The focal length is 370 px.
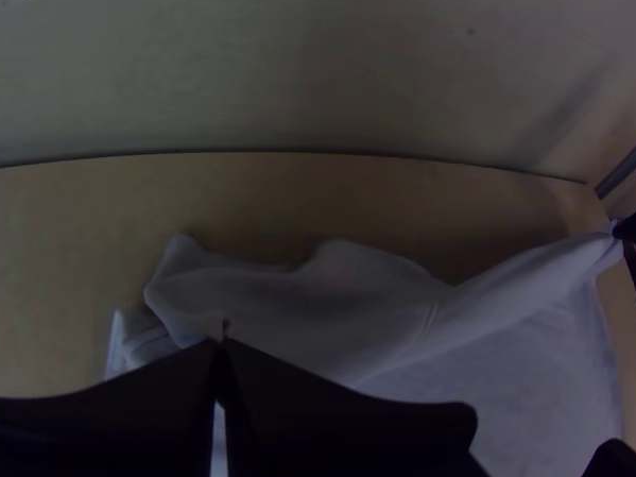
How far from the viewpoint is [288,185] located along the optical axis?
0.296 metres

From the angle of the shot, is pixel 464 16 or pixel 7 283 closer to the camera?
pixel 7 283

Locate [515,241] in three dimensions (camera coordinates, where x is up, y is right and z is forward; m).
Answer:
(-0.002, 0.242, 0.397)

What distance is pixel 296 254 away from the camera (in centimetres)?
26.5

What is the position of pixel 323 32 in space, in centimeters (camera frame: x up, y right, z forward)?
(14.8, 1.2, 23.7)

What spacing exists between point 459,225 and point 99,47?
35.1 centimetres

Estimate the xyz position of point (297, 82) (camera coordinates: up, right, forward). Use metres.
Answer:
(0.122, -0.011, 0.271)

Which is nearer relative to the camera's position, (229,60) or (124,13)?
(124,13)

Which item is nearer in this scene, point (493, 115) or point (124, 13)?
point (124, 13)

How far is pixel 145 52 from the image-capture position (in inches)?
7.90

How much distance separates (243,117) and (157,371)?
253 mm

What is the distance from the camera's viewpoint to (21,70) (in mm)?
163

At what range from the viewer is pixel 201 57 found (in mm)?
222

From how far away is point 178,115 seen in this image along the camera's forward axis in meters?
0.258

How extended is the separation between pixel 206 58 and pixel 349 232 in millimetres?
170

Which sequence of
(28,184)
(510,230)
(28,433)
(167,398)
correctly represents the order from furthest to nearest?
1. (510,230)
2. (28,184)
3. (167,398)
4. (28,433)

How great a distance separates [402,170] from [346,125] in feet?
0.257

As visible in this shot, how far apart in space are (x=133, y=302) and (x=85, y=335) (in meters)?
0.037

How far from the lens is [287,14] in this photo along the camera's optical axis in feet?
0.705

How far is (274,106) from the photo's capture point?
0.284 metres

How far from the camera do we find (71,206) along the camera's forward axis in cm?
21.3

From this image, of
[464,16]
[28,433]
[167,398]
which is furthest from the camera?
[464,16]

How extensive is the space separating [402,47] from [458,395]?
28.2 centimetres
